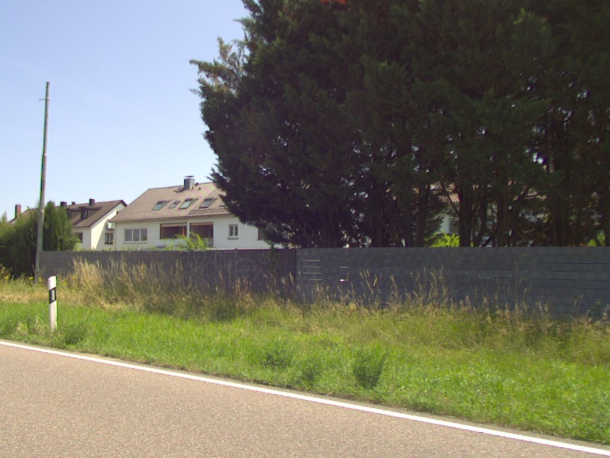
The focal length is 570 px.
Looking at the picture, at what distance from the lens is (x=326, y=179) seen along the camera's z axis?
17.3 metres

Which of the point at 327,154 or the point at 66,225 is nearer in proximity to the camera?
the point at 327,154

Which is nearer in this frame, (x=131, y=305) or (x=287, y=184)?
(x=131, y=305)

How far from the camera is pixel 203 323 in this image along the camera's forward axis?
11.9 m

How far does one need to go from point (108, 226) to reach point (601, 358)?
6201 cm

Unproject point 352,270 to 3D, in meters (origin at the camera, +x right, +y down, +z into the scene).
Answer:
(1.42, 1.25, 18.26)

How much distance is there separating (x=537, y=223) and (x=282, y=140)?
10.2 m

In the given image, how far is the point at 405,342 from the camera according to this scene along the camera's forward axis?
9781mm

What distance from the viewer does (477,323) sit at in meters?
9.58

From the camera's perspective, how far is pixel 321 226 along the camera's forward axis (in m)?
19.7

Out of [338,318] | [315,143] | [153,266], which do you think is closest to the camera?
[338,318]

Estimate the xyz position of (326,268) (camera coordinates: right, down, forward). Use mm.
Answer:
(637, 1244, 18834)

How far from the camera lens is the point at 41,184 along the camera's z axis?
27403mm

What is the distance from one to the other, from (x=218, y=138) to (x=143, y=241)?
53422mm

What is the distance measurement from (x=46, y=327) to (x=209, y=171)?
379 inches

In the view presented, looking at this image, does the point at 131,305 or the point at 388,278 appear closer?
the point at 131,305

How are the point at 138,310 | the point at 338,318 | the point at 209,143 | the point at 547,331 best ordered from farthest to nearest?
the point at 209,143 > the point at 138,310 > the point at 338,318 > the point at 547,331

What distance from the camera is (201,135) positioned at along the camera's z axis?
61.8 ft

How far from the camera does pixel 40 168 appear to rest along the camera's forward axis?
27.5 m

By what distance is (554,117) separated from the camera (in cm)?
1393

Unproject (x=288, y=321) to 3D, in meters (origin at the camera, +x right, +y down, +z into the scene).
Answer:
(-0.33, 1.72, 10.98)

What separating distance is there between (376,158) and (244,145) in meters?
3.90

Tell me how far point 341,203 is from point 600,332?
848 centimetres
